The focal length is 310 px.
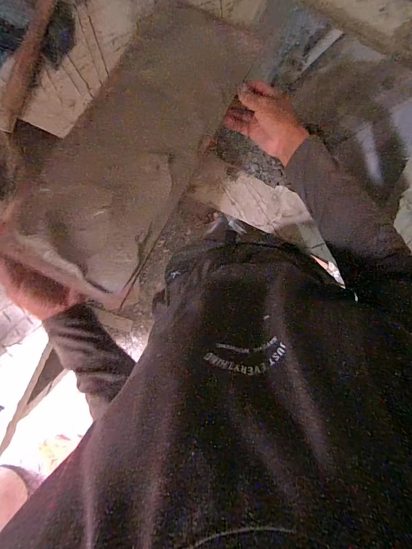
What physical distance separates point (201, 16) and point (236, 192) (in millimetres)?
316

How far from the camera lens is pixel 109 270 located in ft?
1.436

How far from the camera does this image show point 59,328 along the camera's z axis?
0.480 metres

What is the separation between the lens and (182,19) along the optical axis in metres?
0.480

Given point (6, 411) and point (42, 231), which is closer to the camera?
point (42, 231)

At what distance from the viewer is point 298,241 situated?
0.557 metres

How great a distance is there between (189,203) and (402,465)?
1.451ft

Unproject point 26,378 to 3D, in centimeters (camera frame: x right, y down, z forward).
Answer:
(-45.6, 25.3, 89.2)

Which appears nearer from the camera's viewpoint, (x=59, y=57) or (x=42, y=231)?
(x=42, y=231)

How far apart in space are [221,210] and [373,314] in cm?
30.8

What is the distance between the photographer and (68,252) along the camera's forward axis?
43.8 cm

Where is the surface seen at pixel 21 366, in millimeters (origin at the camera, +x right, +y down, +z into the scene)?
(-465, 222, 881)

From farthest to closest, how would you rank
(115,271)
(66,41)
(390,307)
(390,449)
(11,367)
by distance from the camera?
(11,367), (66,41), (115,271), (390,307), (390,449)

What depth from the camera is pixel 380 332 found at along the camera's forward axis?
13.26 inches

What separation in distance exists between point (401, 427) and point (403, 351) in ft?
0.225

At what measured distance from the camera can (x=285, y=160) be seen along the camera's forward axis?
44.4 centimetres

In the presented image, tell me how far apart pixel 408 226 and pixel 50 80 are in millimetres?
705

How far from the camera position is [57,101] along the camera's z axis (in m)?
0.531

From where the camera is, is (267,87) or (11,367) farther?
(11,367)

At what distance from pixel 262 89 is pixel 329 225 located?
0.823 feet

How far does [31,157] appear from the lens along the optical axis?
56.4 cm

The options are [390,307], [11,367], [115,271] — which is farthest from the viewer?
[11,367]

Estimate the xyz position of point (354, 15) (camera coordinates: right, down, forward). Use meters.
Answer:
(0.285, -0.495, 0.496)
